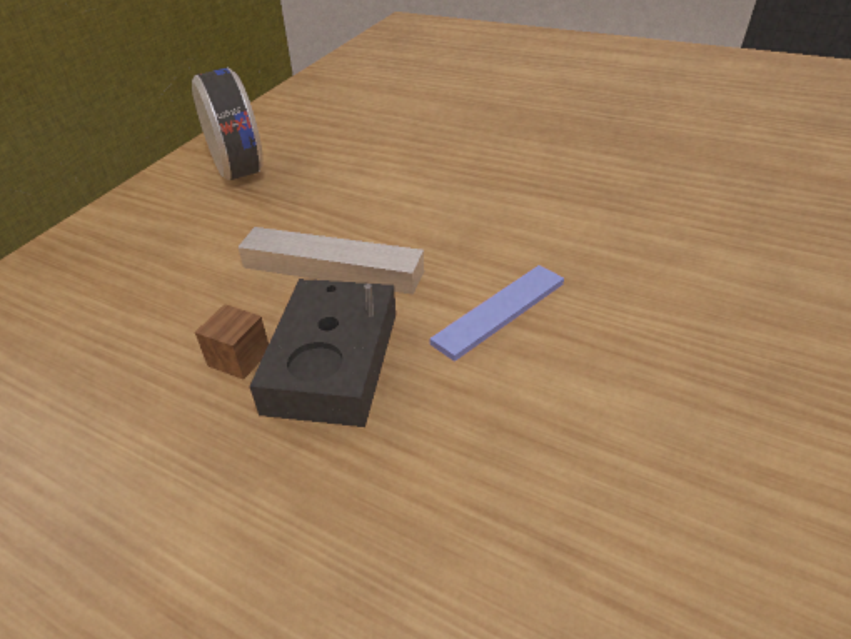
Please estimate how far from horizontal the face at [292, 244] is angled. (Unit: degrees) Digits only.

0

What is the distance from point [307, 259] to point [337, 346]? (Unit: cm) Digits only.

10.3

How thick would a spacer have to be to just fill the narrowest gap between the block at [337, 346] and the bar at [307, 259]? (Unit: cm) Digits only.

2.3

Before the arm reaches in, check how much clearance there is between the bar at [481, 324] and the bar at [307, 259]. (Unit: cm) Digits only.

4.4

